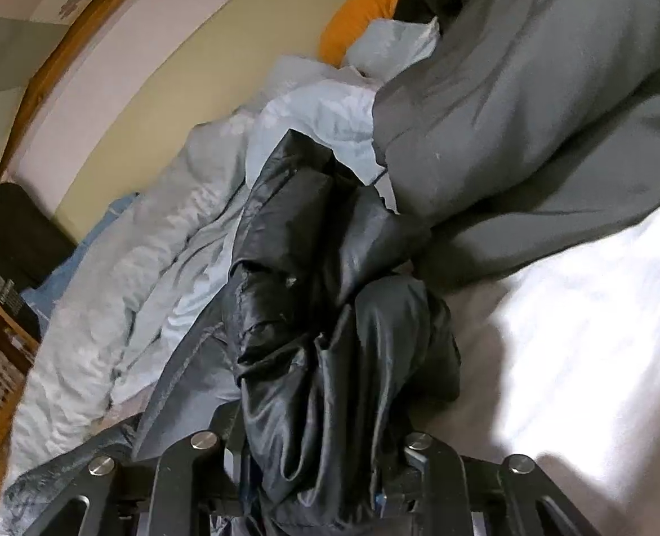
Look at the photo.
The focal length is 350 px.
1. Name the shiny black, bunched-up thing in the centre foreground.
A puffy black jacket or similar garment
2. how far apart the grey garment near (565, 92) and the jacket near (322, 311)
around 5.6 inches
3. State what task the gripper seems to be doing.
The gripper seems to be picking up or handling a garment on a bed.
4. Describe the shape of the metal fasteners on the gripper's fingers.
Round
5. Is the point at (428, 326) in excess of 2 inches from the lens? Write 1 for yes and 0 for no.
1
6. Compare the depth of the point at (92, 389) and the jacket near (322, 311). Which is farther?
the point at (92, 389)
7. Can you see whether the grey garment near (565, 92) or the point at (271, 336) is farther from the camera?
the grey garment near (565, 92)
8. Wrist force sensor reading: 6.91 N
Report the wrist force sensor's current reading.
6.91 N
